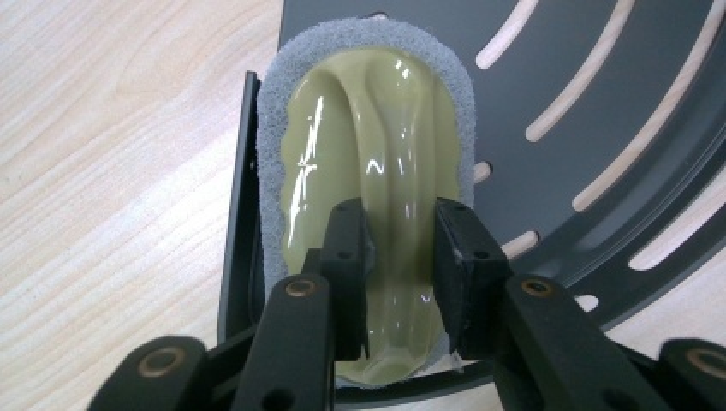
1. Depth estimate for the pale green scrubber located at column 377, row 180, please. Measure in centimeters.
9.7
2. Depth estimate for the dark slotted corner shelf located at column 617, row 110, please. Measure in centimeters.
17.1
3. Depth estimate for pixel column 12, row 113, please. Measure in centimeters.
16.8
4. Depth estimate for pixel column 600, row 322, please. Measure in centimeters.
14.9
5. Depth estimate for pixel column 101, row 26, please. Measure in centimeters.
16.4
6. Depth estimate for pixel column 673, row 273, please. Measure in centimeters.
14.2
